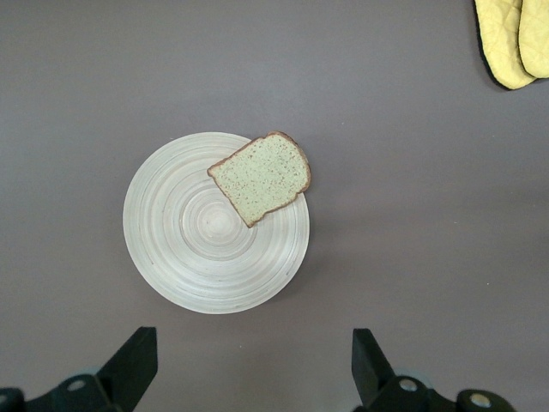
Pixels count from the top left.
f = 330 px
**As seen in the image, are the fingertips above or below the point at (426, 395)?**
Above.

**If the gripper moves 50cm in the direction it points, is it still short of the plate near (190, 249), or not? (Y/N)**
N.

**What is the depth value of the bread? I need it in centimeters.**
50.7cm.

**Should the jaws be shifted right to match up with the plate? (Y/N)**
N.

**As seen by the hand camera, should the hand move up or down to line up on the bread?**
Up.

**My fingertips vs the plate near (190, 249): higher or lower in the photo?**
Lower.

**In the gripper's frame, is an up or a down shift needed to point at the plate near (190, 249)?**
Down.

